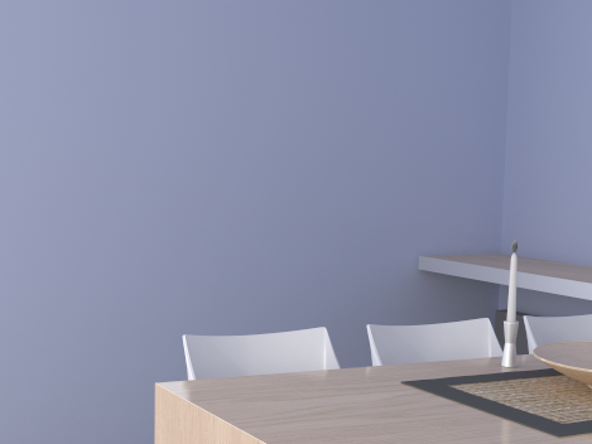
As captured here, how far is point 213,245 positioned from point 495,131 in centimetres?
149

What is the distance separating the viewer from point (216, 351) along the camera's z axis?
308cm

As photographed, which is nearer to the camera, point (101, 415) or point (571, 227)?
point (101, 415)

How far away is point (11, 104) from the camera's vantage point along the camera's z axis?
13.8 ft

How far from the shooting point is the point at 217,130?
15.1 ft

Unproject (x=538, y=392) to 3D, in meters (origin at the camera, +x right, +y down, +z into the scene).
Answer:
(0.59, 0.41, 2.68)

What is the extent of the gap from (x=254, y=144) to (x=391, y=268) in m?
0.87

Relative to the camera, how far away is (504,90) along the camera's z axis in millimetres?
5232

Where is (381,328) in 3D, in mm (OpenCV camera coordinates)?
(255, 317, 3305)

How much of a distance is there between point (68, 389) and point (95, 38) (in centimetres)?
136

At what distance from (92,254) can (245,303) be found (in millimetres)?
696

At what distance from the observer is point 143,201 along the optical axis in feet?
14.7

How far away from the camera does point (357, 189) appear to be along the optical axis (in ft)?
16.1

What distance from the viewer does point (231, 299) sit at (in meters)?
4.66

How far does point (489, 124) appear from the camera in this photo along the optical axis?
5.21m

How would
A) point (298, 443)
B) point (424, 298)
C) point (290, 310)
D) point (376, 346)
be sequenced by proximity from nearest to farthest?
point (298, 443) → point (376, 346) → point (290, 310) → point (424, 298)

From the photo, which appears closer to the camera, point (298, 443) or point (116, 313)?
point (298, 443)

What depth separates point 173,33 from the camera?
14.7 ft

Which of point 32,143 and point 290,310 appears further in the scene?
point 290,310

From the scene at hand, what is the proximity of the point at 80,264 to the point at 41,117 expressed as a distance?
578 mm

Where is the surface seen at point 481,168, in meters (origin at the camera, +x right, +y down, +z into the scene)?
(0.86, -0.25, 5.20)

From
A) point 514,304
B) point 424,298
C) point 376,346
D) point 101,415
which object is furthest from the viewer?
point 424,298

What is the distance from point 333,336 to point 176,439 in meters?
2.35
